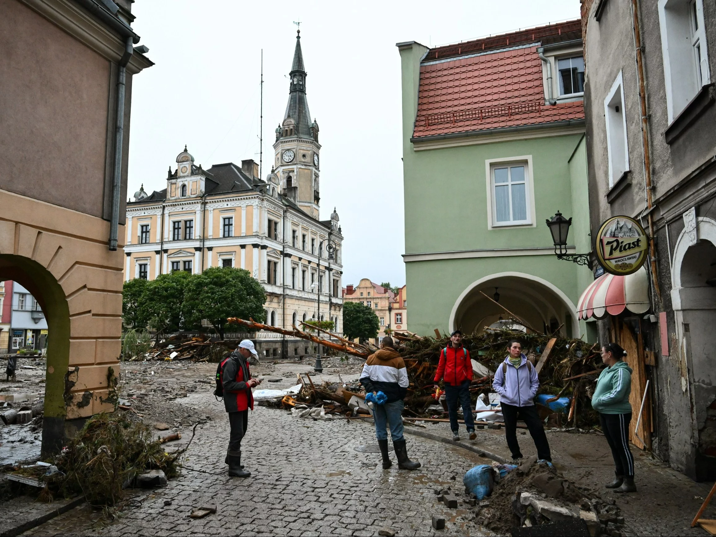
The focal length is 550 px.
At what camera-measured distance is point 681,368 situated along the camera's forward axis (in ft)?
21.9

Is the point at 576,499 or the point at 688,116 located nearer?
the point at 576,499

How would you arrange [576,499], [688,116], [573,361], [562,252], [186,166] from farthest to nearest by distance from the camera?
[186,166] → [562,252] → [573,361] → [688,116] → [576,499]

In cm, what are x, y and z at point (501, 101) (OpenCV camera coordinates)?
(390, -453, 1500)

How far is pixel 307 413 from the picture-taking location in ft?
43.4

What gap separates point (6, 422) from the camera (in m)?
11.4

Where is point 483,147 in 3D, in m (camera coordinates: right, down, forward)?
(3.29, -3.16, 14.46)

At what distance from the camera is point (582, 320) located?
1277 cm

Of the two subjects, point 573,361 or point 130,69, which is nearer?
point 130,69

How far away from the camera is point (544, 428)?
10320 mm

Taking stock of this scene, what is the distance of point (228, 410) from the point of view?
7496 millimetres

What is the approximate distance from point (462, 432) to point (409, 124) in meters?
8.61

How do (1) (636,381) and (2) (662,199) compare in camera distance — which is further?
(1) (636,381)

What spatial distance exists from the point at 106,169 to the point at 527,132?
33.5ft

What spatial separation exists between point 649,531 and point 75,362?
7.05 metres

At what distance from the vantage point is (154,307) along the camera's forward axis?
4538 cm

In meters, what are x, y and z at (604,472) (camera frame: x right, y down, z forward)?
(3.07, 2.54, 6.88)

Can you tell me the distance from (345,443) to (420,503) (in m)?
3.85

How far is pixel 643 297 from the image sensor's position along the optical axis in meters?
7.64

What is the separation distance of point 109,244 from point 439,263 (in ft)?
27.8

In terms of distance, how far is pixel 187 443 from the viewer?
938cm

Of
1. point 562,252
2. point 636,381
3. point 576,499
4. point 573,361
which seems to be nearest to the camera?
point 576,499

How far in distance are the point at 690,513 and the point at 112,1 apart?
31.9ft
